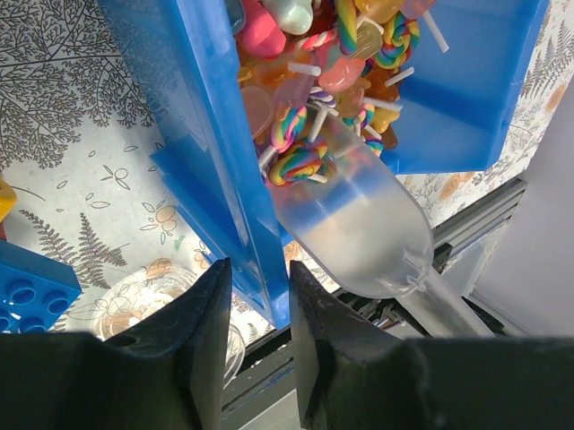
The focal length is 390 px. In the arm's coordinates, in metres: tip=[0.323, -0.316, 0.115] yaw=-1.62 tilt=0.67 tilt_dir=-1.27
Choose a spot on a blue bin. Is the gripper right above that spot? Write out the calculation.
Blue bin: at (172, 33)
Where the gripper would land: (259, 267)
Error right in the image ≈ -0.026 m
Error up in the image ≈ 0.088 m
Image right, in the arm's axes = (cos(yaw), sin(yaw)) = (cos(-1.62), sin(-1.62)) = (-0.049, -0.999)
Image up, in the arm's axes = (-sin(yaw), cos(yaw)) = (0.999, -0.049)
Move = error right * image right + error up * image up = -0.026 * (-0.049, -0.999) + 0.088 * (0.999, -0.049) = (0.089, 0.022) m
New position = tip + move = (0.323, -0.316) + (0.089, 0.022) = (0.412, -0.294) m
Distance to move = sqrt(0.089^2 + 0.022^2) = 0.092 m
Lined up (within 0.02 m)? 0.092 >= 0.02, so no
